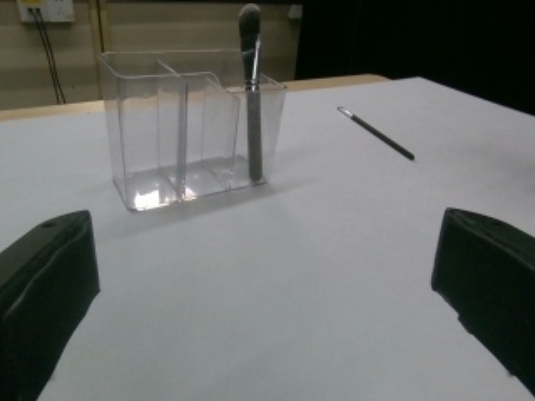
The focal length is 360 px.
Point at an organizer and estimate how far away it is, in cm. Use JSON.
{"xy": [176, 94], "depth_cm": 23.4}
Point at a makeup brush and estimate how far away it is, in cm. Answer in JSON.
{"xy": [249, 42], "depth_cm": 29.6}
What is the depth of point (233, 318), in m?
0.202
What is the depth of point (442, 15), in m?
1.124
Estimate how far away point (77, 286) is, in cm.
8.1
